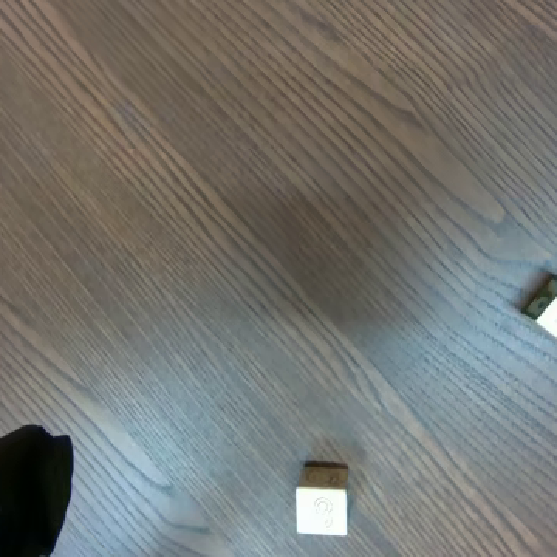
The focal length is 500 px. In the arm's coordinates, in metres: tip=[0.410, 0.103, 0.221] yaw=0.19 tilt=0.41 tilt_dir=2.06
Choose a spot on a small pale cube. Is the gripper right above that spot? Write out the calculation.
Small pale cube: at (321, 492)
Going straight down, the gripper lands at: (344, 310)
Offset right in the picture ≈ -0.012 m
Offset up in the picture ≈ -0.108 m
Picture right, in the arm's axes = (cos(yaw), sin(yaw)) = (cos(0.19), sin(0.19)) = (0.982, 0.189)
Picture up, in the arm's axes = (-sin(yaw), cos(yaw)) = (-0.189, 0.982)
Move = offset right × picture right + offset up × picture up = -0.012 × (0.982, 0.189) + (-0.108) × (-0.189, 0.982) = (0.009, -0.108) m
Goal = tip + move = (0.410, 0.103) + (0.009, -0.108) = (0.419, -0.005) m
Length of the move = √(0.009² + (-0.108)²) = 0.108 m
Lined up (within 0.02 m)? 0.108 ≥ 0.02, so no
